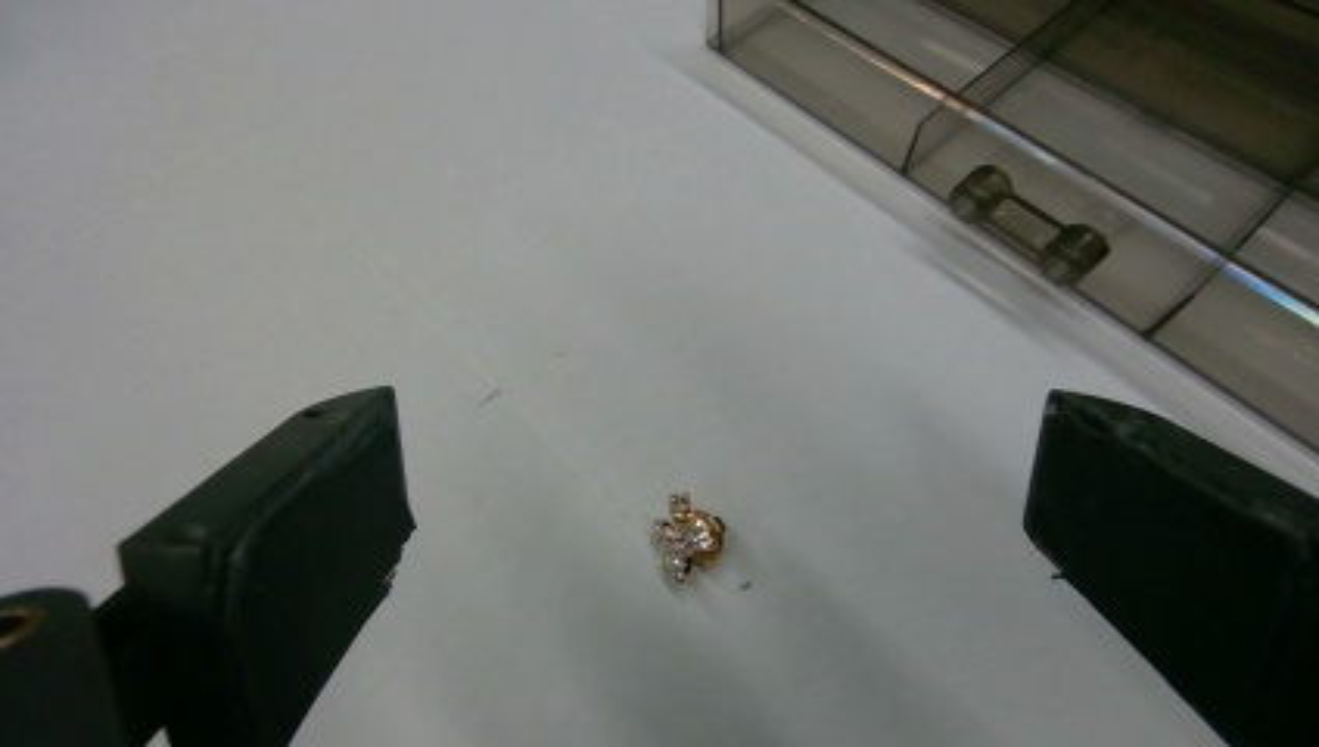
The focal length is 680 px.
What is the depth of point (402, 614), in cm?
13.4
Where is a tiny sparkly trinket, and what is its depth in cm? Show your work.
Location: (689, 533)
Endpoints: (659, 520), (712, 563)
Size in the image = √((712 - 659)² + (563 - 520)²) = 68 px
True size ≈ 1.4 cm
Distance from the camera = focal length · true size / size in the image = 680 · 1.4 / 68 = 14.0 cm
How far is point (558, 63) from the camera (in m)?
0.214
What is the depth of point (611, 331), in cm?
16.5
